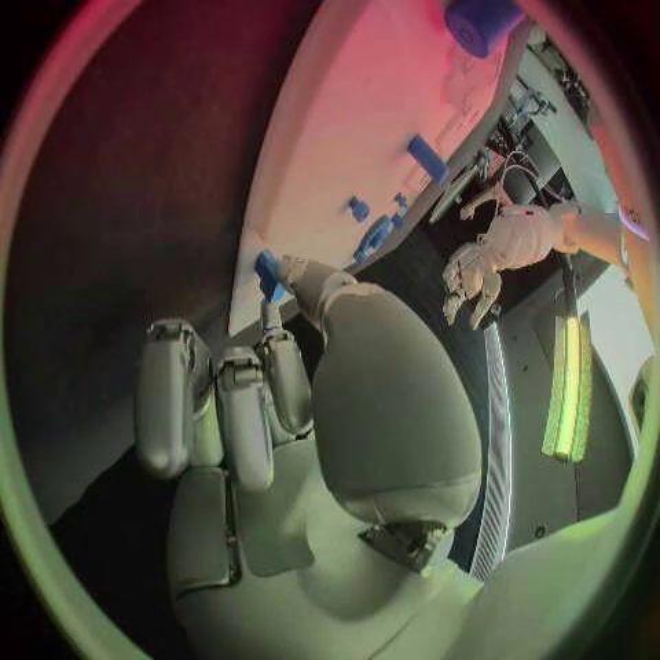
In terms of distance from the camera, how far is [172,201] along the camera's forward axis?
54mm

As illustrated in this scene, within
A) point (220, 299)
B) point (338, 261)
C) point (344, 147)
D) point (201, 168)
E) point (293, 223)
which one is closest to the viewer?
point (201, 168)

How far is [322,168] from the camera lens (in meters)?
0.08

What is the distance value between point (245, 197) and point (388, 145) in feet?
0.33

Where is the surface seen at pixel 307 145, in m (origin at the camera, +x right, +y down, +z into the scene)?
(-0.007, -0.062, 0.063)

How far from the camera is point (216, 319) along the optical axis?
0.482ft

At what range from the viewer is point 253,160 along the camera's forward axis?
7.0cm

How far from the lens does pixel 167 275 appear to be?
0.246 ft

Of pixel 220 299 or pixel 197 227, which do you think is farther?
pixel 220 299

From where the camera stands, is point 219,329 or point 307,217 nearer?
point 307,217

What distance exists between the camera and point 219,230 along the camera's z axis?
8.6 cm

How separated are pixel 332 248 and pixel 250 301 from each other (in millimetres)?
109

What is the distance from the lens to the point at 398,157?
0.415 ft

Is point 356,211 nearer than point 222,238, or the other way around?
point 222,238

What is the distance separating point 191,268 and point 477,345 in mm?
2624

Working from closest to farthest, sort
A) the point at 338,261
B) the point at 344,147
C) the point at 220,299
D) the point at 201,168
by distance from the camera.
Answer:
the point at 201,168
the point at 344,147
the point at 220,299
the point at 338,261

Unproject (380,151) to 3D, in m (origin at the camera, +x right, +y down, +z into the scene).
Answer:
(0.038, -0.098, 0.102)

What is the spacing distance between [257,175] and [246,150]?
1.2 cm

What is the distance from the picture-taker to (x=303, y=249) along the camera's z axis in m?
0.16

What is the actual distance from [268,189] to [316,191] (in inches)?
1.17

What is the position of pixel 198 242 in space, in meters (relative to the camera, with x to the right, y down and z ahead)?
(-0.066, -0.037, 0.080)

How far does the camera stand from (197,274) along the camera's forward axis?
0.308 feet

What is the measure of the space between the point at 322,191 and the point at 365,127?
0.04m
